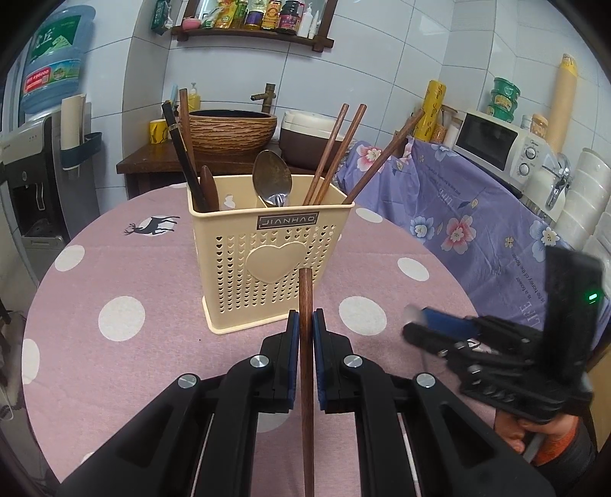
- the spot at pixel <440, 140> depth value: 0.94 meters.
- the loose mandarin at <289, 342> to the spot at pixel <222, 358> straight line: No loose mandarin in this image.
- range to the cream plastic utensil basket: 0.20 meters.
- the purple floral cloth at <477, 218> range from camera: 0.65 meters.
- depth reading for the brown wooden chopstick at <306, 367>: 0.11 meters.
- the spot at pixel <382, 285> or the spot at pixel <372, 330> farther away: The spot at pixel <382, 285>.
